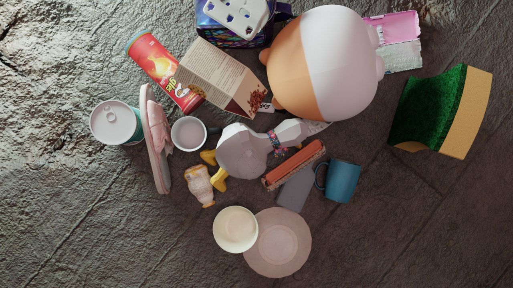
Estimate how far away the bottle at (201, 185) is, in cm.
92.9
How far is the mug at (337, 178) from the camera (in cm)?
96.0
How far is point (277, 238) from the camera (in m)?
0.951
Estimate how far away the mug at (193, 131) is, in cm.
91.1
